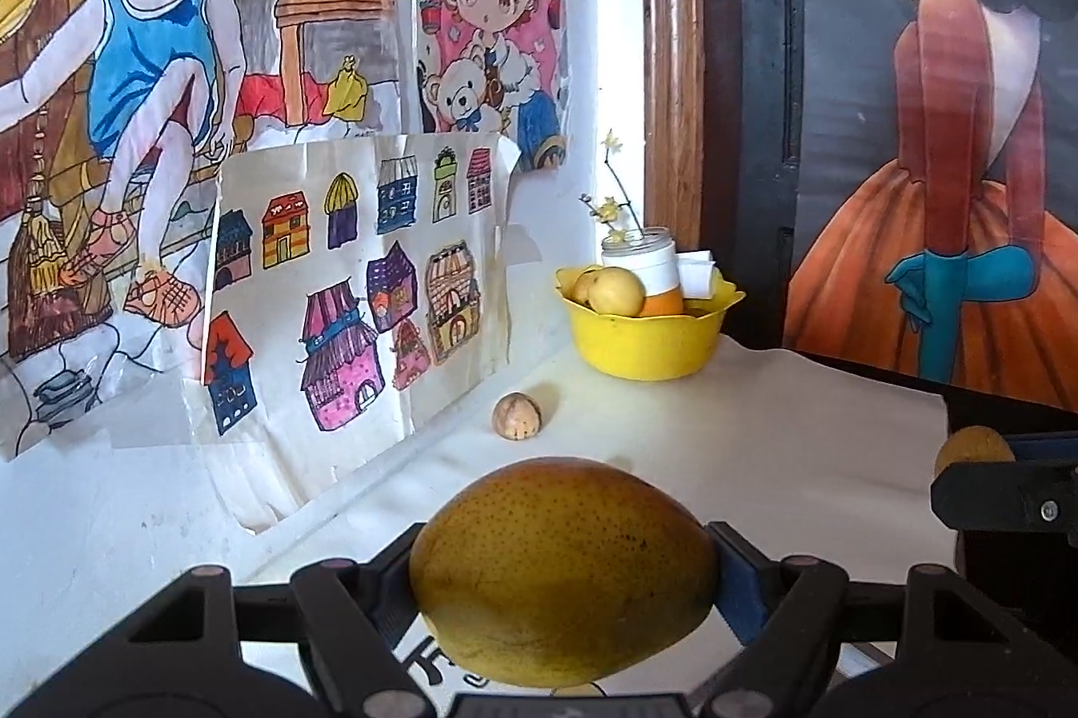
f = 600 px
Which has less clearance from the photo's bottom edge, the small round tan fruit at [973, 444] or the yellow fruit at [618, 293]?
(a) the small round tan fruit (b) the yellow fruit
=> a
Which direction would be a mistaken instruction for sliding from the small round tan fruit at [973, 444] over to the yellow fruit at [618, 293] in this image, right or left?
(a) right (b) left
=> a
